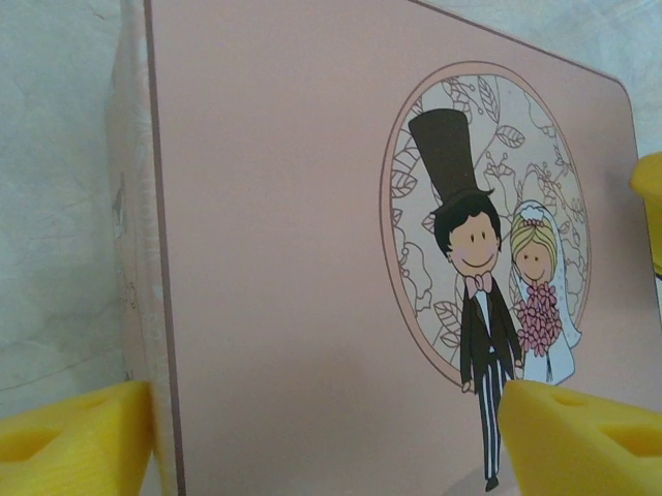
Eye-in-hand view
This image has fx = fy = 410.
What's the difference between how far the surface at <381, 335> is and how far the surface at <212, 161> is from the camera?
2.1 centimetres.
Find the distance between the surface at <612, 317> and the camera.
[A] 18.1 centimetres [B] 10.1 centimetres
A
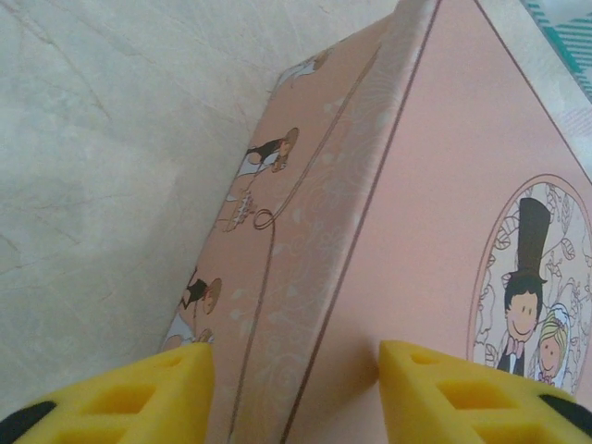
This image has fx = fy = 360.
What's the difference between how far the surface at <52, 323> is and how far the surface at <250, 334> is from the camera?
2.8 centimetres.
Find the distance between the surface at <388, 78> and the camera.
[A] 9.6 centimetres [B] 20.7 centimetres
A
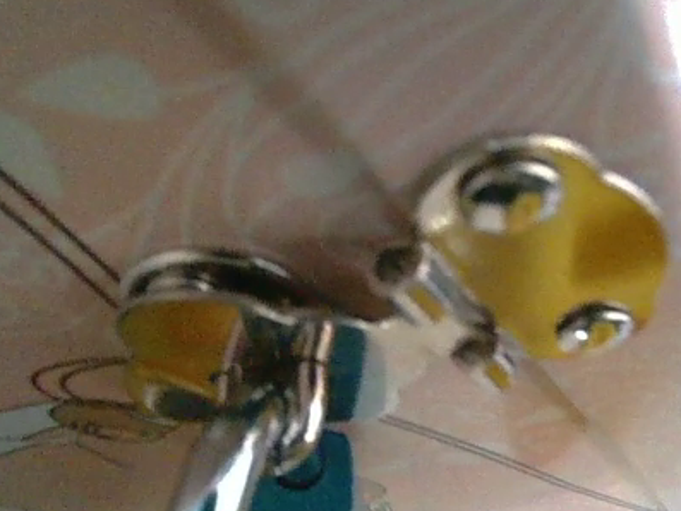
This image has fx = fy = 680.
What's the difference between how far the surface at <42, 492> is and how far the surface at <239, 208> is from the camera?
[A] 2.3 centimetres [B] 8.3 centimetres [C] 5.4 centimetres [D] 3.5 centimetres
D
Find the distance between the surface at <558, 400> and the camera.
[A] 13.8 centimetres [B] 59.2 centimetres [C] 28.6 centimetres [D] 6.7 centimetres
D
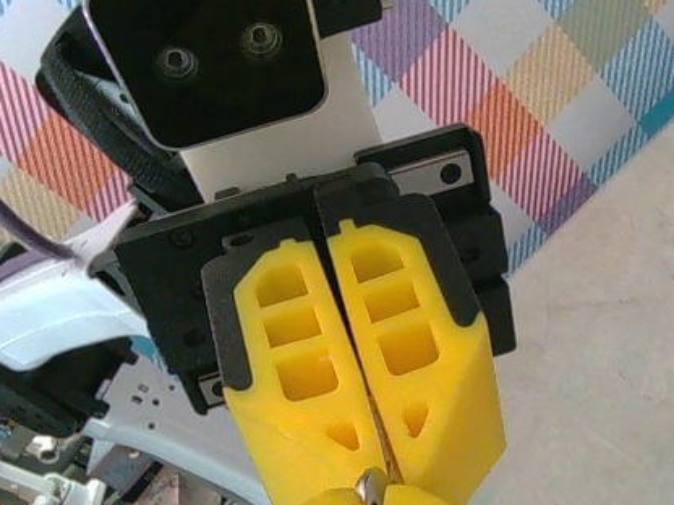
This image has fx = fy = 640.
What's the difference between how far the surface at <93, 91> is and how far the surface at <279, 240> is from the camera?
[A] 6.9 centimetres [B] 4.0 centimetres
A
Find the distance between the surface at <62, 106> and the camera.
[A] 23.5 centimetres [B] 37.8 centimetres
A
